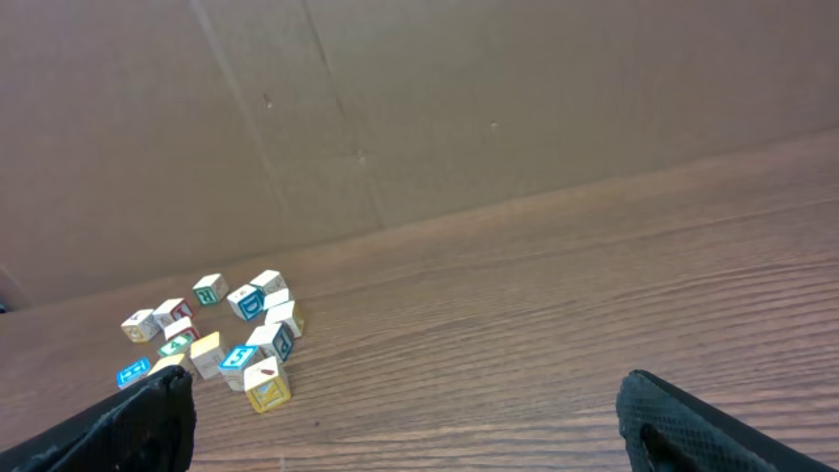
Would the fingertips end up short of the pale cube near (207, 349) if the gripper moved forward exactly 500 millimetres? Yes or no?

no

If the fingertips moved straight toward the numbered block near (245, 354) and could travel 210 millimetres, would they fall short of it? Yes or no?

yes

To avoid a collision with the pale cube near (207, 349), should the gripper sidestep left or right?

right

